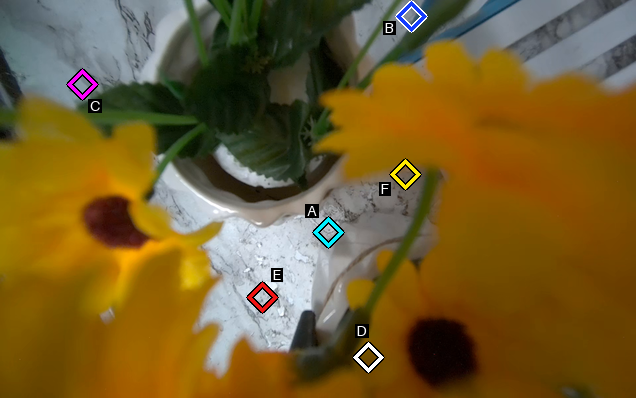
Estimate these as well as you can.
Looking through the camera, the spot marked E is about 161 millimeters away.
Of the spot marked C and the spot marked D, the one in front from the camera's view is the spot marked D.
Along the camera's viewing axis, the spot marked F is 158 millimeters out.
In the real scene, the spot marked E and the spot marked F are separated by 131 millimeters, point to point.
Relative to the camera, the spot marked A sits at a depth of 160 millimeters.
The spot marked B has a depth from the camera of 154 millimeters.
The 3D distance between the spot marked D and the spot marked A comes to 115 millimeters.
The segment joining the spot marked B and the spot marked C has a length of 233 millimeters.
